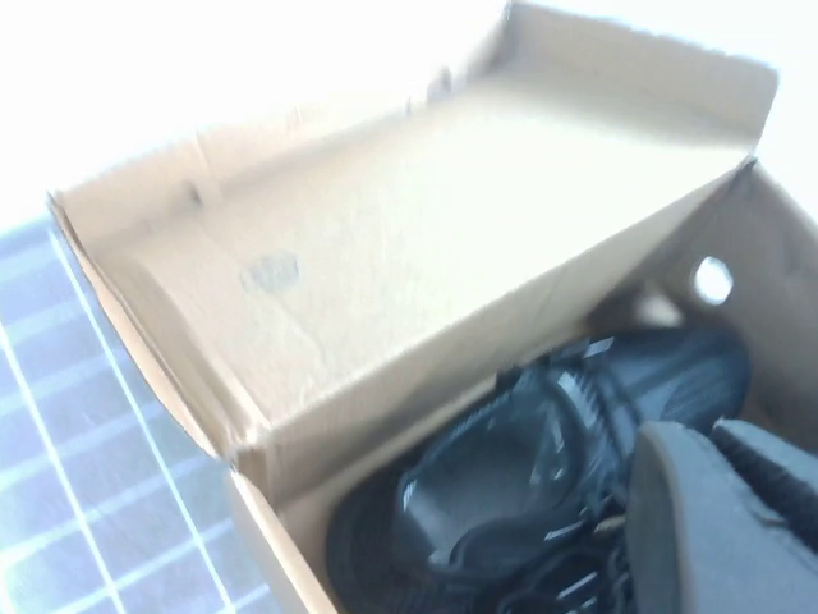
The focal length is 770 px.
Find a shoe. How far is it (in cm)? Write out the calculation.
Pixel: (504, 489)
Edges: (517, 383), (607, 501)
Size in pixels = sqrt((607 - 517)^2 + (501 - 383)^2) = 148 px
True size ≈ 7.2 cm
Depth = focal length * true size / size in pixels = 770 * 7.2 / 148 = 37.5 cm
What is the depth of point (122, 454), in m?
0.430
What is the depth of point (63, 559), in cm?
40.4
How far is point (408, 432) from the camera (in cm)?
42.6
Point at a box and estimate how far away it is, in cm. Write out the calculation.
Pixel: (320, 274)
Edges: (155, 391), (772, 178)
Size in pixels = sqrt((772 - 155)^2 + (391 - 178)^2) = 653 px
True size ≈ 31.9 cm
Depth = focal length * true size / size in pixels = 770 * 31.9 / 653 = 37.6 cm
